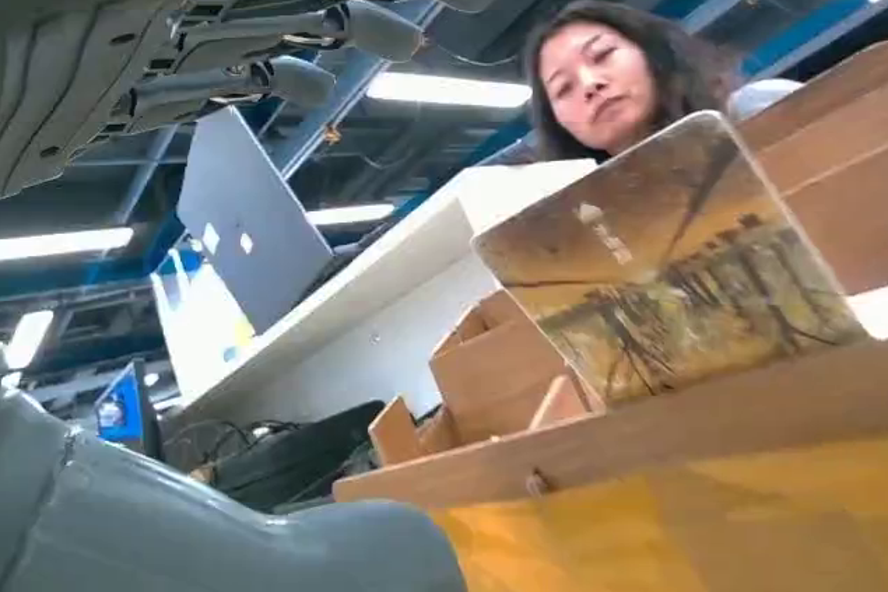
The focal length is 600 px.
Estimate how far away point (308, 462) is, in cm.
81.4
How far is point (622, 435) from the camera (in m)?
0.13
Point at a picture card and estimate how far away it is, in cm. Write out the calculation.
Location: (659, 265)
Opposite edges: (558, 351), (791, 216)
Size in the image = √((791 − 558)² + (351 − 216)²) = 269 px
Real size ≈ 5.2 cm
Depth = focal length × real size ÷ size in the image = 600 × 5.2 ÷ 269 = 11.6 cm
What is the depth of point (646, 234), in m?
0.11
